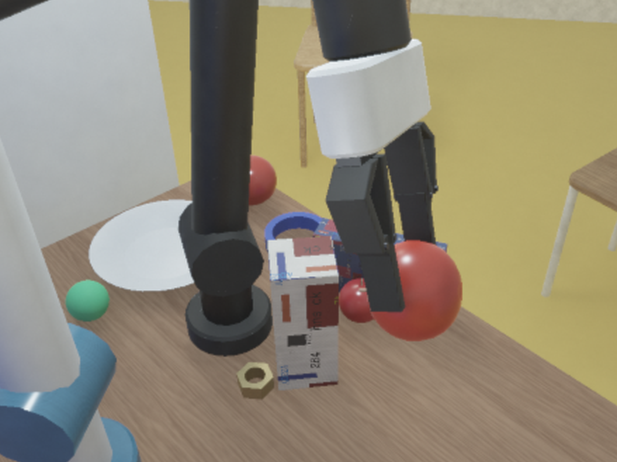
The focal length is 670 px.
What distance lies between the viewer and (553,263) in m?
2.070

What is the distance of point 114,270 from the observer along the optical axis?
3.185 ft

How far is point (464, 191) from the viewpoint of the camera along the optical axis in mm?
2639

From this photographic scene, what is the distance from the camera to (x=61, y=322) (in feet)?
1.888

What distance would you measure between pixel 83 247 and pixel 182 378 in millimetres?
315

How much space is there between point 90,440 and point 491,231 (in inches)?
78.82

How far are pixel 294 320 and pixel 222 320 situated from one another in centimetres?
14.1

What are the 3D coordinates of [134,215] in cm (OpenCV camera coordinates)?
(-27.0, -2.4, 106.0)

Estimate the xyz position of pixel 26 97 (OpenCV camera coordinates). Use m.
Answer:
(-0.473, -0.224, 1.156)

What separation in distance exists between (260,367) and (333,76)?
50.6cm

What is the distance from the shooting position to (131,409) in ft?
2.604

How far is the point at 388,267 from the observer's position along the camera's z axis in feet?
1.405

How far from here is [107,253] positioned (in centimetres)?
99.8

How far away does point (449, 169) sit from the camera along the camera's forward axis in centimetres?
277.0
